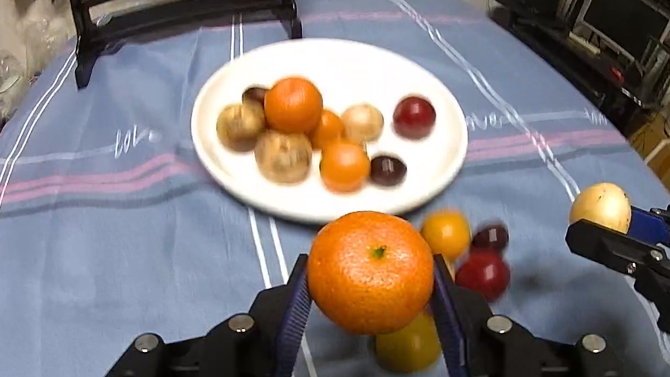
Measure the straight-line distance from the monitor near <615, 14> to the white plate near <349, 74>. [centimetres] No need to be exact.

My estimate is 144 cm.

Measure the straight-line distance from the black stand near <263, 5> to the large orange near <370, 267>. [centimetres] No need to be exact.

My estimate is 49 cm.

Depth reading at the black stand near <263, 5>, in centimetres? No need to be exact.

Maybe 45 cm.

Looking at the picture, what's the actual width of the large orange near <370, 267>, in centimetres? No need to be exact.

Roughly 4 cm.

